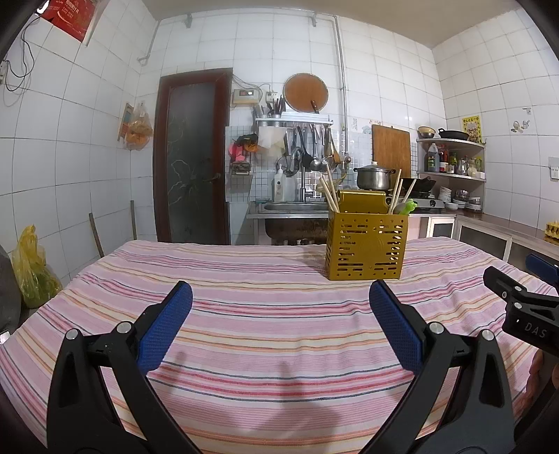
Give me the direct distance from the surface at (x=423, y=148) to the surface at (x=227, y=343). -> Roughly 225.5 centimeters in a straight line.
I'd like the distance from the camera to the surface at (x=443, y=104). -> I'd say 164.3 centimeters.
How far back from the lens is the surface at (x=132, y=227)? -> About 156.2 centimeters from the camera.
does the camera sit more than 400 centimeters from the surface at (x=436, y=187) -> No
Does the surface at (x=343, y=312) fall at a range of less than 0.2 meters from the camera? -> No
